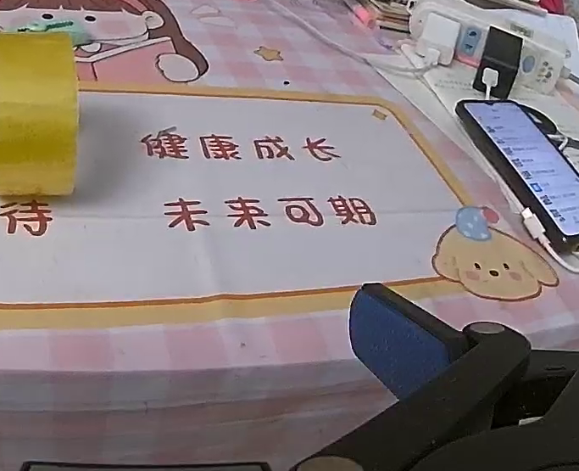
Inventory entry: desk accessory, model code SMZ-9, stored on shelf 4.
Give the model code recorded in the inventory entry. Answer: The model code recorded is SMZ-9.
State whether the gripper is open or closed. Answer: I can't tell, because only one finger of the gripper is clearly in view.
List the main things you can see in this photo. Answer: A yellow roll, a phone with a lit screen, a power strip with chargers and cables, a patterned tablecloth and part of a black gripper are in view.
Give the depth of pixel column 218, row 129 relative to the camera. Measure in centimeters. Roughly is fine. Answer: approx. 42 cm
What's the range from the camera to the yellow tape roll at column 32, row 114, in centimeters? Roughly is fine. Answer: approx. 27 cm
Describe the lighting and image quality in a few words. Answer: Evenly lit, slightly soft and grainy.
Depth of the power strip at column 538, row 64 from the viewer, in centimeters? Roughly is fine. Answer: approx. 59 cm
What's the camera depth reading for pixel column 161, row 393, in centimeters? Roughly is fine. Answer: approx. 27 cm
